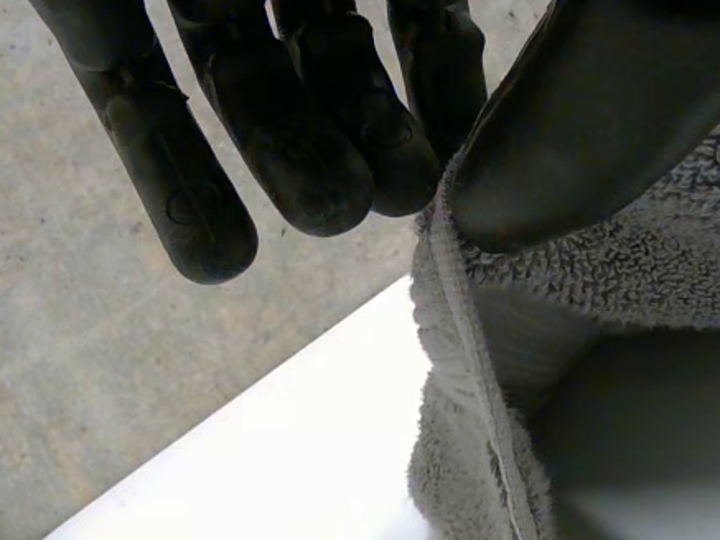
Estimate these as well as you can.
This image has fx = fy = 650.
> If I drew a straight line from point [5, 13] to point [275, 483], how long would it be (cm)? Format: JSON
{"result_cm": 42.8}
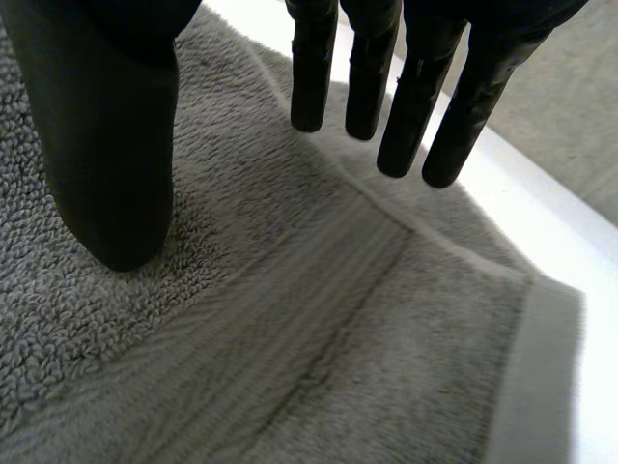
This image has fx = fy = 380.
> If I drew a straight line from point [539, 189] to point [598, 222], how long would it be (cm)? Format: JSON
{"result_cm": 8.7}
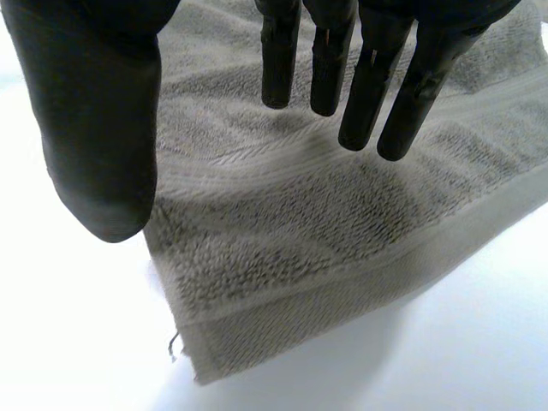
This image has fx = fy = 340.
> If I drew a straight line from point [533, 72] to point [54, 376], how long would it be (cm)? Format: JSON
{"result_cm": 39.2}
